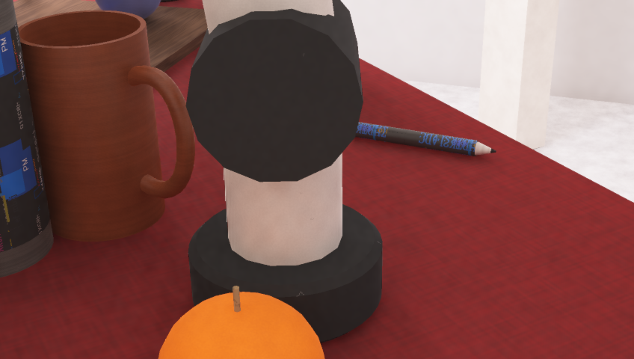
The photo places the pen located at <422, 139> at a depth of 62 centimetres.
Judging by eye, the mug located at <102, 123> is 49 centimetres from the camera.
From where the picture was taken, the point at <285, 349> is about 34 centimetres away.
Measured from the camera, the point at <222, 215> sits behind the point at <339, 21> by 7 centimetres.
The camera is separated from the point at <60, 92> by 48 centimetres.
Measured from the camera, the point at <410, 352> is 42 centimetres away.
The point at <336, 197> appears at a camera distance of 42 centimetres.
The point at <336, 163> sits 42 centimetres from the camera.
